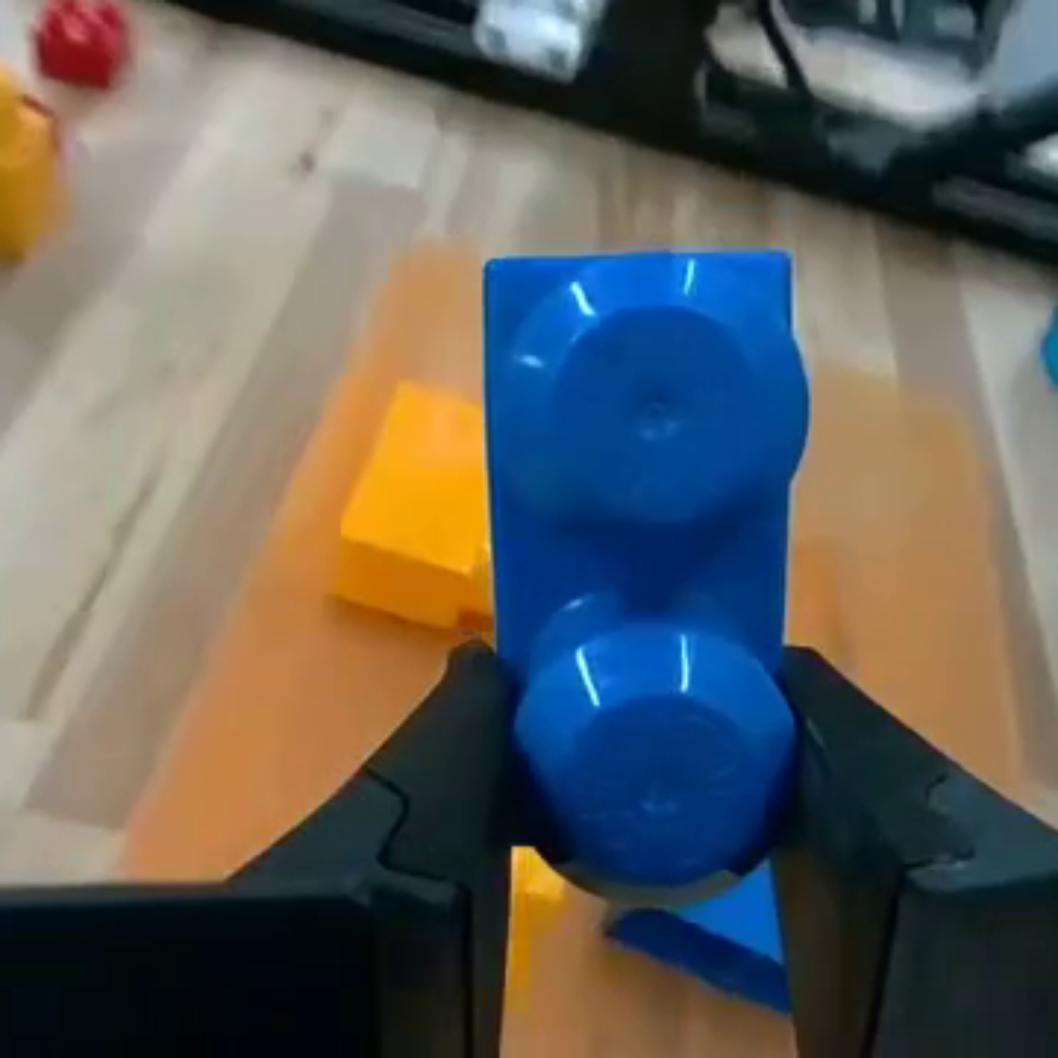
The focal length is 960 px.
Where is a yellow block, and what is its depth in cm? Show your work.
Location: (415, 527)
Edge pixels: (410, 617), (440, 393)
Span in the image = sqrt((440 - 410)^2 + (617 - 393)^2) = 226 px
Real span ≈ 6.9 cm
Depth = focal length * real span / span in the image = 960 * 6.9 / 226 = 29.3 cm
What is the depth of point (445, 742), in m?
0.079
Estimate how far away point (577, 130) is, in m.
0.469
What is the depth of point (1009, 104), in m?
0.451
